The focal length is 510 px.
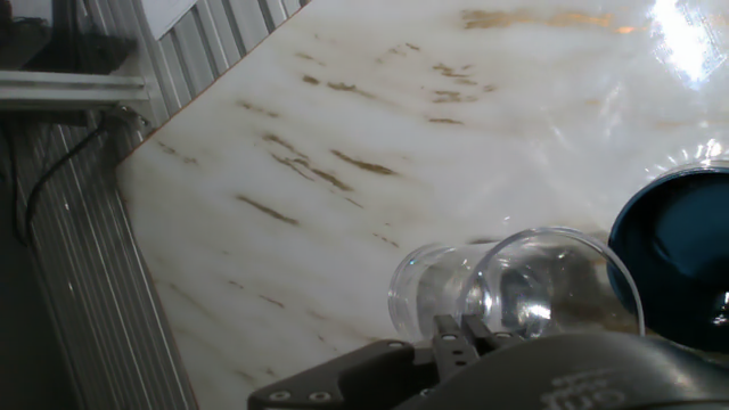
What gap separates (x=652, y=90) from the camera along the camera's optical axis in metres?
0.319

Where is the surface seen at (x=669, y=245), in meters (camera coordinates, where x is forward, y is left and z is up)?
(0.321, -0.184, -0.024)

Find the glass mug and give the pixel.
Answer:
(514, 289)

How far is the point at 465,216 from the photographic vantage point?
1.317ft

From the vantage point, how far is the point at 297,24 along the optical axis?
0.464 meters

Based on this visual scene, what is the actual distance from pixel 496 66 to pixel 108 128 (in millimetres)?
515

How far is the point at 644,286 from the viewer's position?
287mm

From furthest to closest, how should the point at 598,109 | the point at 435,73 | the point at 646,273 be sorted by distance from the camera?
1. the point at 435,73
2. the point at 598,109
3. the point at 646,273

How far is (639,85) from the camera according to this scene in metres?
0.322

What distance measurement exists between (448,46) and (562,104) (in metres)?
0.096

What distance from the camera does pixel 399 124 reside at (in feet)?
1.383

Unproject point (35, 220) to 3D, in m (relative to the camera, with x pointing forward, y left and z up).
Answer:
(0.817, 0.531, -0.021)

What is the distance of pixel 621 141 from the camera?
0.332m

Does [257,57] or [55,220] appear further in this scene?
[55,220]

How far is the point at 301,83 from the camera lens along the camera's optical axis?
1.550 feet

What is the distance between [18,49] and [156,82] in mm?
273

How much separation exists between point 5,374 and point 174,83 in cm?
58.5

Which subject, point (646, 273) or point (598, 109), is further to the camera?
point (598, 109)
